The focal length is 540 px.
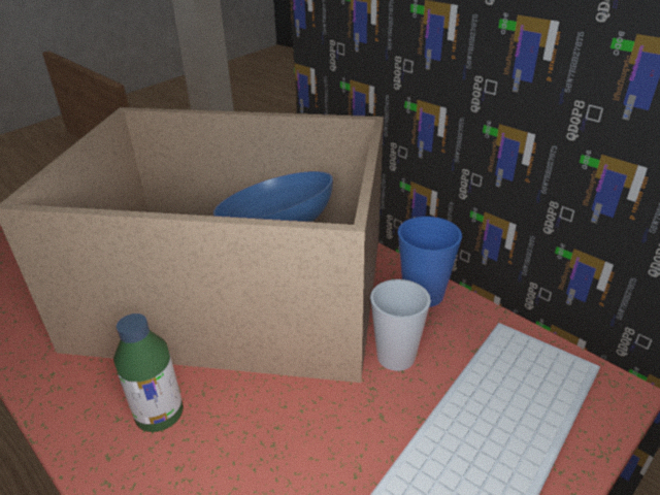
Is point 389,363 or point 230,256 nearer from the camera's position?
point 230,256

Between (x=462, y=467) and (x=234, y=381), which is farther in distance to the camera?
(x=234, y=381)

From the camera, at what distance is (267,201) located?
828 millimetres

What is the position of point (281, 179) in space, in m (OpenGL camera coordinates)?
(-0.075, 0.103, -0.831)

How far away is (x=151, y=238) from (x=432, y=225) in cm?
38.7

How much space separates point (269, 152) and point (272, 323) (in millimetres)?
306

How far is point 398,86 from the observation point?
3.806 feet

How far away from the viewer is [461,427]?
586mm

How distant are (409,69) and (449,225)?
49.7cm

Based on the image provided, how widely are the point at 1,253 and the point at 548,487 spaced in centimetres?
87.3

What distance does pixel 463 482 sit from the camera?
534 millimetres

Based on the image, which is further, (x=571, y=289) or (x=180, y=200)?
(x=571, y=289)

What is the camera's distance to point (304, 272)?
575 millimetres

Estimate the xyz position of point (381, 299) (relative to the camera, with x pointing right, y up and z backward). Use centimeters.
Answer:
(6.3, -6.4, -66.9)

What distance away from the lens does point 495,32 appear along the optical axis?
955 mm

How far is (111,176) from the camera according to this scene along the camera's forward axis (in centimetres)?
79.6

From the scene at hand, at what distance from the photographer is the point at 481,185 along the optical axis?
111.4 cm
